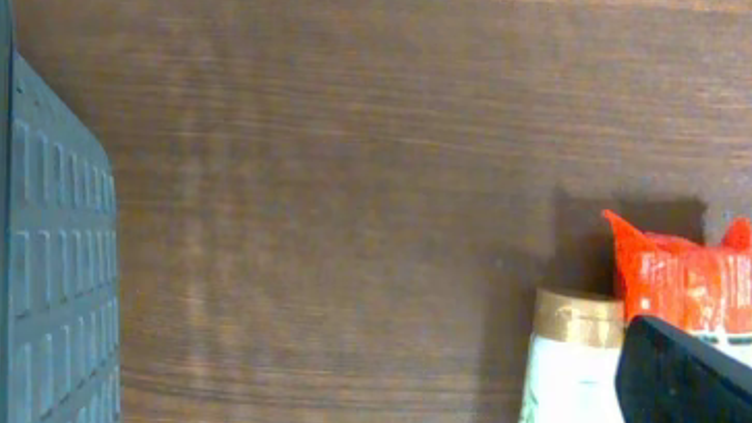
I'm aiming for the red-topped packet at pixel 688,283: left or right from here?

Right, I think.

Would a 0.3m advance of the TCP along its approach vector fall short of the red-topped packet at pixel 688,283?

No

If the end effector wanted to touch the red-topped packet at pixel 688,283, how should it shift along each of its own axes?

It's 0.222m to the right, 0.173m down and 0.225m forward in the gripper's frame.

